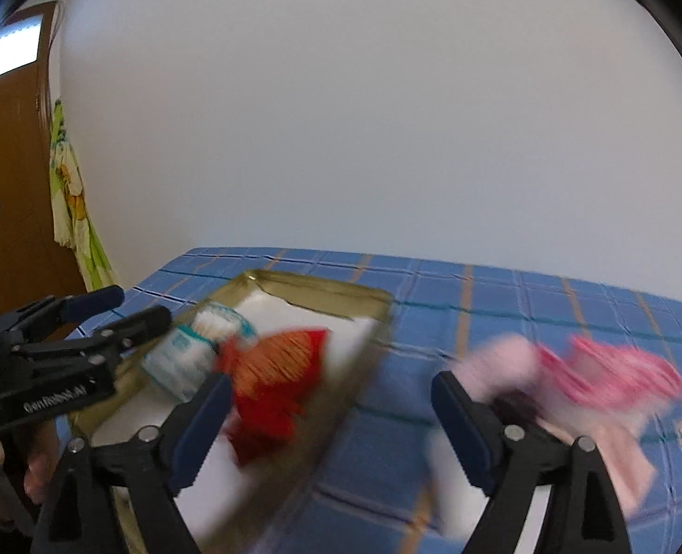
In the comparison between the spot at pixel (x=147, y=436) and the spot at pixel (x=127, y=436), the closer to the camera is the spot at pixel (x=147, y=436).
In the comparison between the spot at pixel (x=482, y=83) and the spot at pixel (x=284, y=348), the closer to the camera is the spot at pixel (x=284, y=348).
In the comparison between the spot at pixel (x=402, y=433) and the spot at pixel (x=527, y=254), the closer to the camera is the spot at pixel (x=402, y=433).
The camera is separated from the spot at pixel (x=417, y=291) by 35.4 cm.
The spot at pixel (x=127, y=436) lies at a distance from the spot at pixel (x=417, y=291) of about 36.5 cm.
